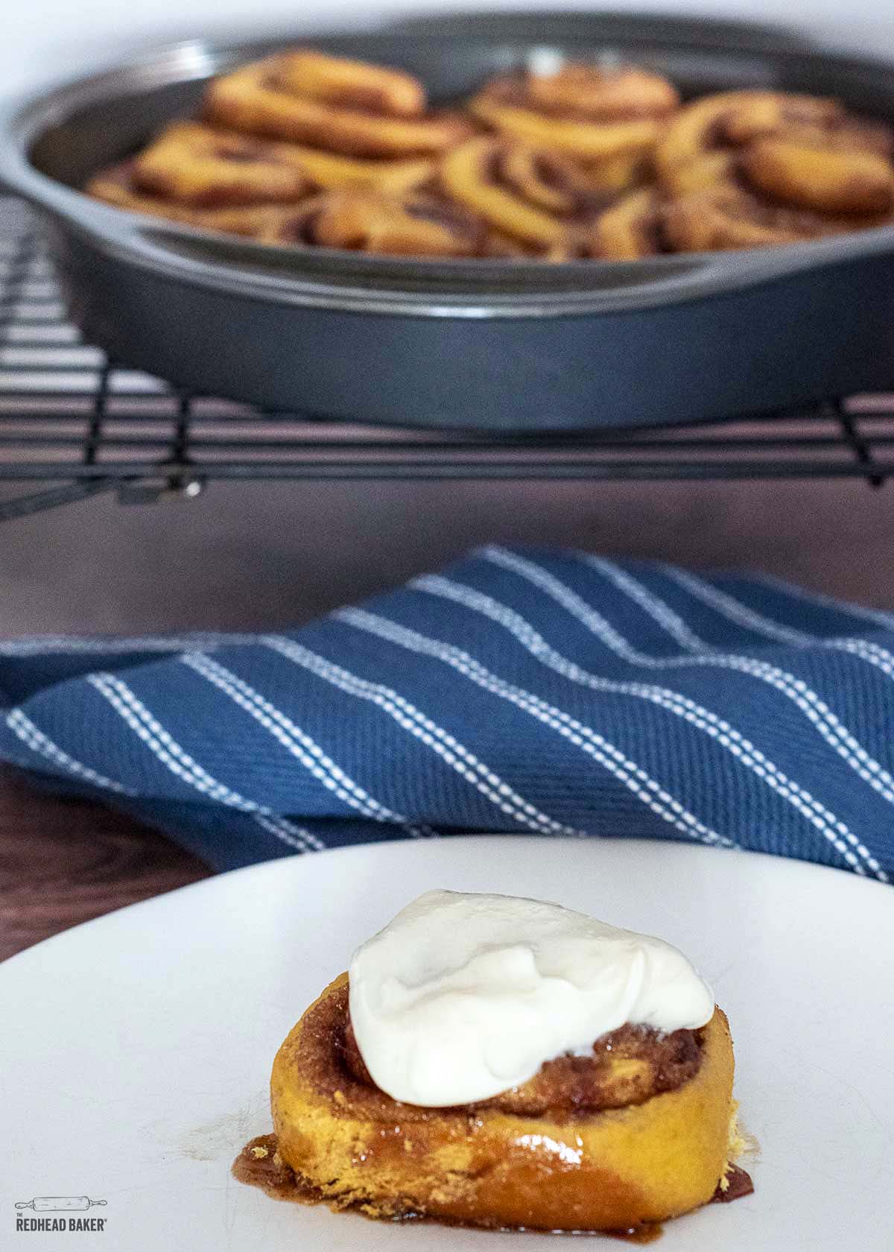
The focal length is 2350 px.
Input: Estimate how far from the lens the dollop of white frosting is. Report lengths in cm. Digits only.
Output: 36.7
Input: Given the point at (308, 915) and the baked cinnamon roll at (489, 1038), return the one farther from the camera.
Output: point at (308, 915)
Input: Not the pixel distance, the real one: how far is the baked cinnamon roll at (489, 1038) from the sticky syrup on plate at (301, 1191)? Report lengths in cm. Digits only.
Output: 4.2
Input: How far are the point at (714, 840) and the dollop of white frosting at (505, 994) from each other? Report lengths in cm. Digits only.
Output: 11.8
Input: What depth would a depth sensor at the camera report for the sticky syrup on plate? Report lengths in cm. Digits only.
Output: 37.5
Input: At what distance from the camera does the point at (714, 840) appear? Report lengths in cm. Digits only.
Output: 47.5
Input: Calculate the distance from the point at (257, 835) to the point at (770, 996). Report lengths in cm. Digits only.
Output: 12.7
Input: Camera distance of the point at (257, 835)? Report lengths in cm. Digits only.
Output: 49.8
